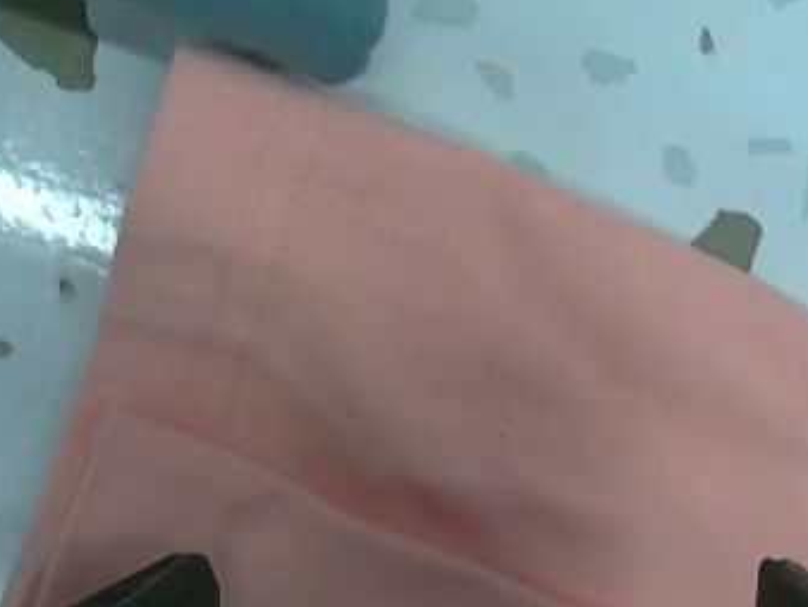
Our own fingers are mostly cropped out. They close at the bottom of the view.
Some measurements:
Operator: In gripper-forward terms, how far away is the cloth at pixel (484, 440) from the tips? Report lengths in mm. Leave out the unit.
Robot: 33
